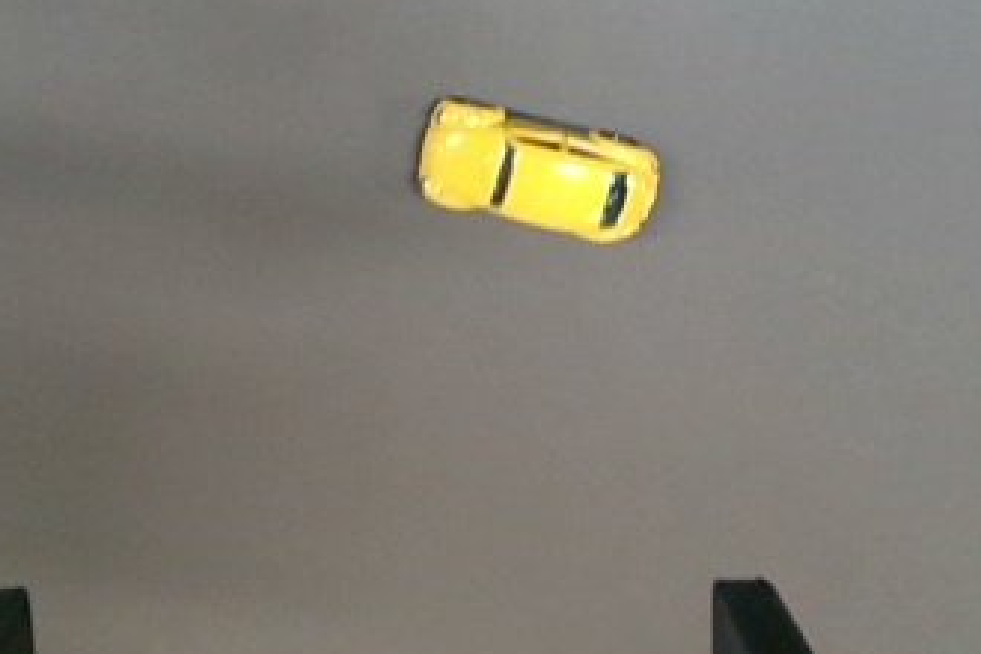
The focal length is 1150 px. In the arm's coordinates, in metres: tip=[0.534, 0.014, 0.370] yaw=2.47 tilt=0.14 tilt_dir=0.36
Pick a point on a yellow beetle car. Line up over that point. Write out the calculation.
Yellow beetle car: at (521, 167)
Going straight down, the gripper lands at: (477, 133)
Gap right in the image ≈ 0.018 m
Gap up in the image ≈ -0.013 m
Image right, in the arm's axes = (cos(yaw), sin(yaw)) = (cos(2.47), sin(2.47)) = (-0.783, 0.622)
Image up, in the arm's axes = (-sin(yaw), cos(yaw)) = (-0.622, -0.783)
Move = gap right × image right + gap up × image up = 0.018 × (-0.783, 0.622) + (-0.013) × (-0.622, -0.783) = (-0.006, 0.021) m
New position = tip + move = (0.534, 0.014) + (-0.006, 0.021) = (0.528, 0.035) m
Distance to move = √((-0.006)² + 0.021²) = 0.022 m
Lined up before the move (within 0.02 m)? 0.022 ≥ 0.02, so no
